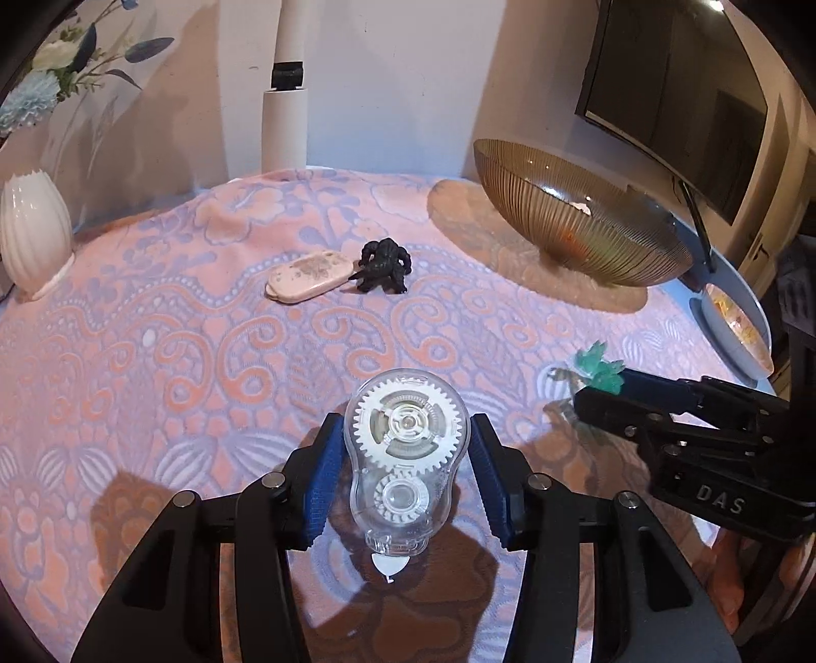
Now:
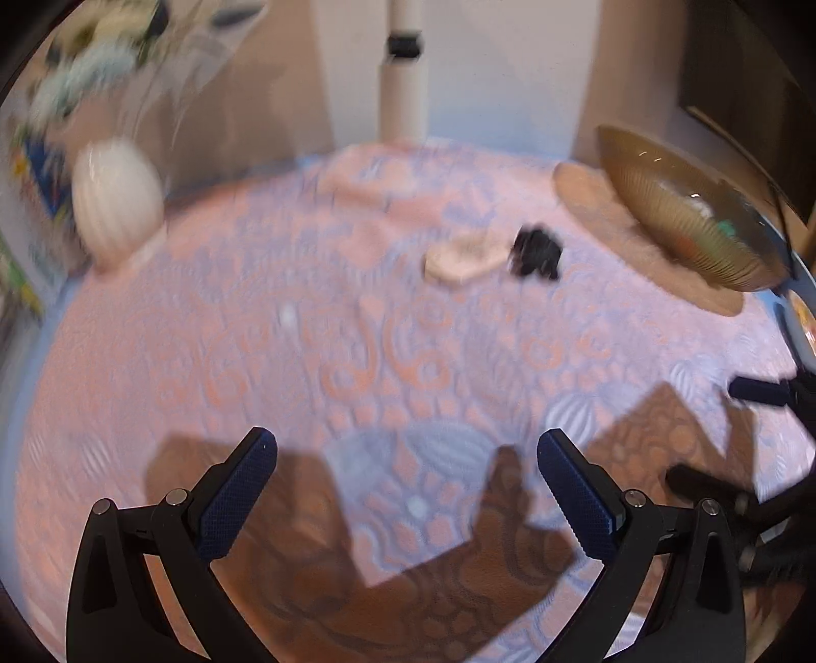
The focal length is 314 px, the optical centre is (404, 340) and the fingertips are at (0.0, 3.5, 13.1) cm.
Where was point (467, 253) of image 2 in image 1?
[306, 274]
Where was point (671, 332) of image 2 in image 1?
[541, 335]
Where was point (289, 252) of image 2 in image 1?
[160, 280]
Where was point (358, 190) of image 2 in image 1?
[228, 219]
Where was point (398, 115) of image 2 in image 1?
[277, 144]
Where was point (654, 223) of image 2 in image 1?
[530, 227]
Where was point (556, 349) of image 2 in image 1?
[386, 359]
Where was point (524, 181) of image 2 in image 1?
[395, 200]
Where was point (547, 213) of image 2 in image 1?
[412, 229]
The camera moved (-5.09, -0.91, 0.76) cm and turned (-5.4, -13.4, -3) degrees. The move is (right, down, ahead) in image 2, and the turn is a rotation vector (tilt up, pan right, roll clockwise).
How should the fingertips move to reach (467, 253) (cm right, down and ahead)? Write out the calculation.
Match in image 1: (306, 274)
Lens distortion: too large to triangulate
Depth ≈ 18.0 cm
Right of the camera ≈ 3.8 cm
Down from the camera ≈ -5.2 cm
Offset = (right, down, depth) - fingertips = (3.8, -5.2, 18.0) - (0.0, 3.5, 13.1) = (3.8, -8.7, 4.9) cm
Is that point where the fingertips would close? no
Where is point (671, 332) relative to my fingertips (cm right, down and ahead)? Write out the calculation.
Match in image 1: (541, 335)
Lens distortion: too large to triangulate
Depth ≈ 15.8 cm
Right of the camera ≈ 18.4 cm
Down from the camera ≈ -0.5 cm
Offset = (right, down, depth) - fingertips = (18.4, -0.5, 15.8) - (0.0, 3.5, 13.1) = (18.4, -4.0, 2.7) cm
Is that point where the fingertips would close? no
